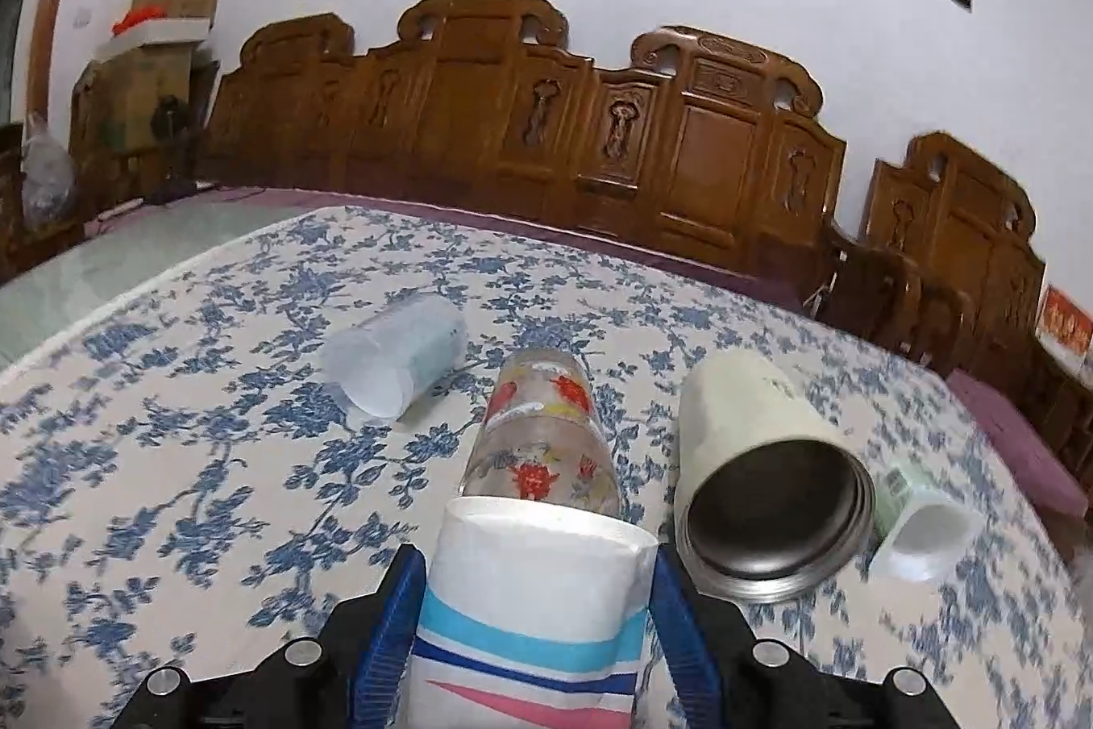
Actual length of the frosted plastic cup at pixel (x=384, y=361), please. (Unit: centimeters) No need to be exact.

8

